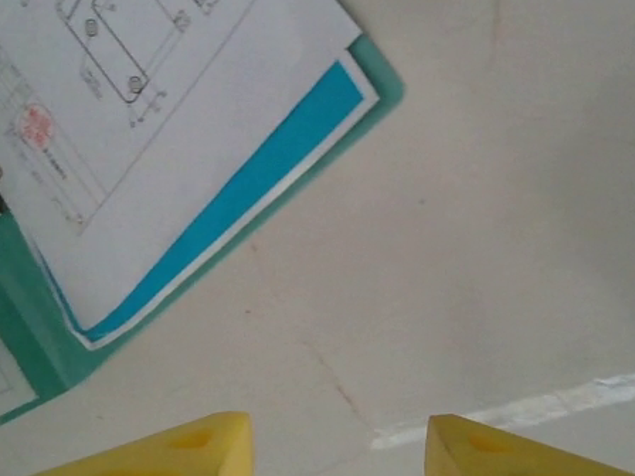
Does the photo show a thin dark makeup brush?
no
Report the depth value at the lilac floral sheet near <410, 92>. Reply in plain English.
I'd need a view that shows the lilac floral sheet, and this one doesn't.
